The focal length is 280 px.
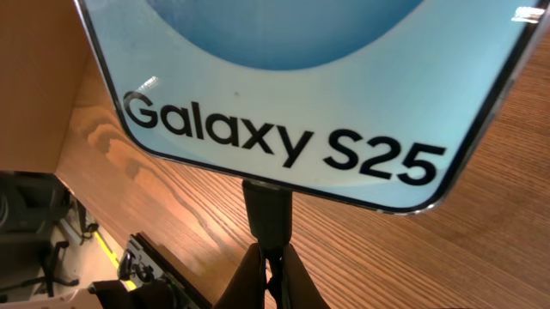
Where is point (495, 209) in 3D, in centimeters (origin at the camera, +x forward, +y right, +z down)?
(27.7, 22.4, 5.6)

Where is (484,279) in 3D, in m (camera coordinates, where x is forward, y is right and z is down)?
(0.278, 0.213, 0.127)

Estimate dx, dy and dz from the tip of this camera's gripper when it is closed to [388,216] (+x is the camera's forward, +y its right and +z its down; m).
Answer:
(0.232, 0.136, 0.039)

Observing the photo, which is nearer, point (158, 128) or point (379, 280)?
point (158, 128)

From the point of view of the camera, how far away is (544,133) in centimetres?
26.4

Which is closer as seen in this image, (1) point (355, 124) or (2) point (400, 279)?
(1) point (355, 124)

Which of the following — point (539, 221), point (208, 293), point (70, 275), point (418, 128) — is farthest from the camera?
point (70, 275)

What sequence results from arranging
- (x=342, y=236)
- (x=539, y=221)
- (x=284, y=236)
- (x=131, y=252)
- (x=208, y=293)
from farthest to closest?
(x=131, y=252)
(x=208, y=293)
(x=342, y=236)
(x=539, y=221)
(x=284, y=236)

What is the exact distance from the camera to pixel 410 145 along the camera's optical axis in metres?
0.047

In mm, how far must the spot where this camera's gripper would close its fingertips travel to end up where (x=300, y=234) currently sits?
298

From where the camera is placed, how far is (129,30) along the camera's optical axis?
5.0cm

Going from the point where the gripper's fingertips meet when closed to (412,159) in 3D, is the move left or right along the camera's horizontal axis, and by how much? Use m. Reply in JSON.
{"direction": "right", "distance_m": 0.024}

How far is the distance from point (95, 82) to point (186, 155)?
781 millimetres

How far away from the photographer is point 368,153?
0.050m

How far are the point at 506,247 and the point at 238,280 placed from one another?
320 mm

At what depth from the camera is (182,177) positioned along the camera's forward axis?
0.503 meters

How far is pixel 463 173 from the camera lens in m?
0.293

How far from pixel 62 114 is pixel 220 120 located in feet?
2.988

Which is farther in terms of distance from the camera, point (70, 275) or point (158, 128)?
point (70, 275)

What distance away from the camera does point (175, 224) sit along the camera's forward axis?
0.505 meters

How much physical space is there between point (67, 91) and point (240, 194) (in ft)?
2.087

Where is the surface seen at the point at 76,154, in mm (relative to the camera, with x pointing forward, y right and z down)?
(713, -507, 1)

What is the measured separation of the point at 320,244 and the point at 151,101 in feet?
1.133

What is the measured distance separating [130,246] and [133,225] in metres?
0.048

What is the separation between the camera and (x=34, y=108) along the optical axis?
713 millimetres

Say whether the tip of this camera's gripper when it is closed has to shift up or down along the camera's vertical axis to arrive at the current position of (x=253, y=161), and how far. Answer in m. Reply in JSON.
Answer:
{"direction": "up", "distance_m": 0.033}

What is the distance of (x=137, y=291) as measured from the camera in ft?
1.421
